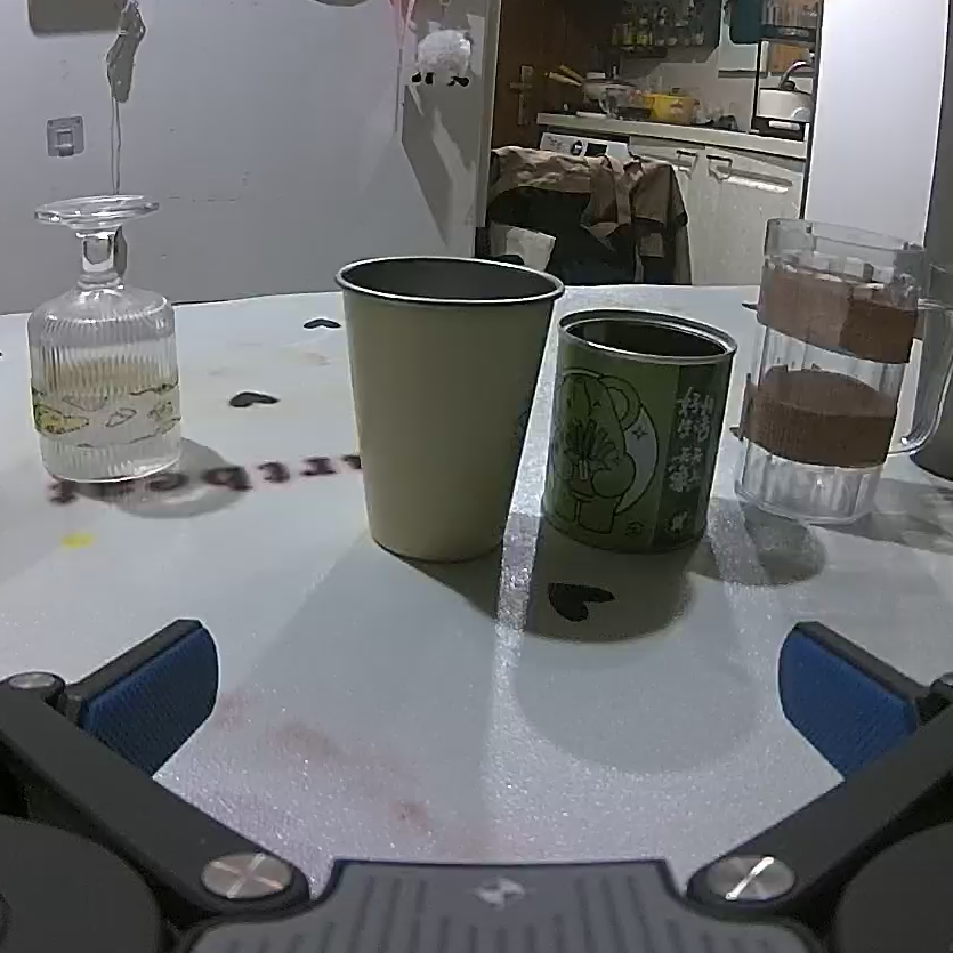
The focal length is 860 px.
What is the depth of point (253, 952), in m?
0.05
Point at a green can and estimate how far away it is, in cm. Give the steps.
Position in the image: (643, 382)
Edges: (552, 424), (719, 438)
Apparent span = sqrt((719 - 552)**2 + (438 - 424)**2) = 168 px
Actual span ~ 6.6 cm
Depth = focal length * actual span / apparent span = 860 * 6.6 / 168 = 33.8 cm
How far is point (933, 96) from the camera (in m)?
1.60
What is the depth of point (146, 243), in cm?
116.2
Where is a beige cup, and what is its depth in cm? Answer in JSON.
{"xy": [445, 336], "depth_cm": 27.5}
